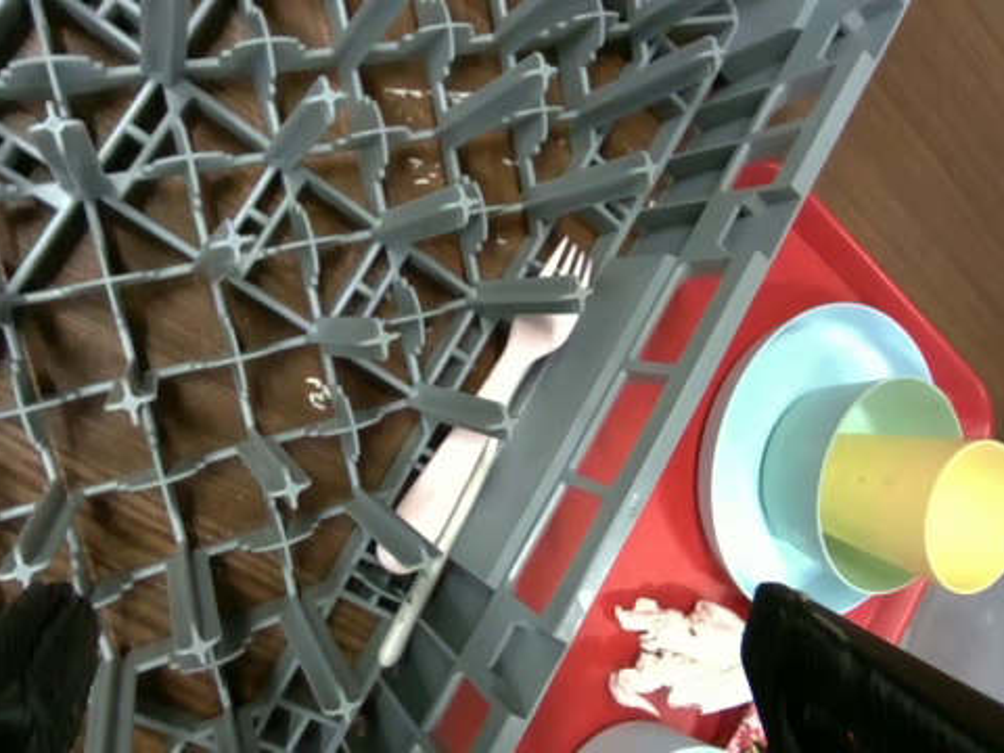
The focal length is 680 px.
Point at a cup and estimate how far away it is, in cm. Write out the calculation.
Pixel: (923, 492)
Opposite edges: (920, 574), (927, 438)
Apparent size = sqrt((927 - 920)^2 + (574 - 438)^2) = 136 px
True size ≈ 6.5 cm
Distance from the camera = focal length * true size / apparent size = 680 * 6.5 / 136 = 32.5 cm
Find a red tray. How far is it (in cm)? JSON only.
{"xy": [825, 270], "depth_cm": 39.7}
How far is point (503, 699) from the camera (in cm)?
23.7
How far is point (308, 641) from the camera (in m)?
0.265
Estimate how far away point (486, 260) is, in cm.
31.8
